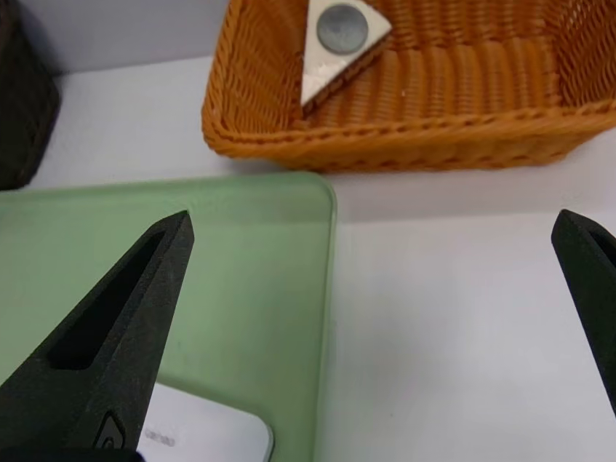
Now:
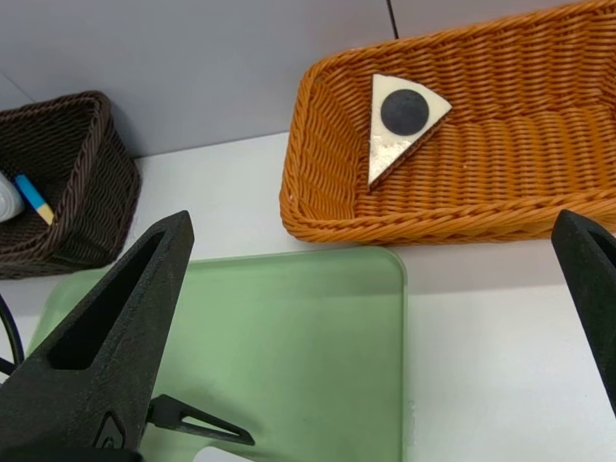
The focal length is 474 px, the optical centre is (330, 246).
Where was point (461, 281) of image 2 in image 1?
[392, 209]
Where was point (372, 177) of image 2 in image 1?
[304, 98]
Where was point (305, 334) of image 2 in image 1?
[228, 261]
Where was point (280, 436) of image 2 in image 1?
[197, 363]
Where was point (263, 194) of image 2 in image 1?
[193, 118]
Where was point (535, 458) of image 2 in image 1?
[451, 381]
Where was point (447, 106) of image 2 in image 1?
[387, 26]
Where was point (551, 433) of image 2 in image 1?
[468, 357]
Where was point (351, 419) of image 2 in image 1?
[271, 345]
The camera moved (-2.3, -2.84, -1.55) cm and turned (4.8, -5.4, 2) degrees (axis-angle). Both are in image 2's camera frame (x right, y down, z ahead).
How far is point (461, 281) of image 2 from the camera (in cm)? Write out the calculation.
Match in image 1: (392, 209)
Lens distortion: small
With the camera's turn undone = (392, 209) rotated by (-4.8, 5.4, -2) degrees = (437, 246)
Disparity in y = 246 - 281 = -35 px
Pixels from centre = 246 - 246 = 0 px
Depth = (focal length * move down - pixels from centre * move ahead) / disparity = (474 * (-2.84) - 0 * (-1.55)) / (-35) = (-1346.16 - 0) / (-35) = -1346.16 / (-35) = 38.5 cm
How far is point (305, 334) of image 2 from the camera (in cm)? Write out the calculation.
Match in image 1: (228, 261)
Lens distortion: small
With the camera's turn undone = (228, 261) rotated by (-4.8, 5.4, -2) degrees = (275, 303)
Disparity in y = 303 - 334 = -31 px
Pixels from centre = 303 - 246 = 57 px
Depth = (focal length * move down - pixels from centre * move ahead) / disparity = (474 * (-2.84) - 57 * (-1.55)) / (-31) = (-1346.16 - (-88.35)) / (-31) = -1257.81 / (-31) = 40.6 cm
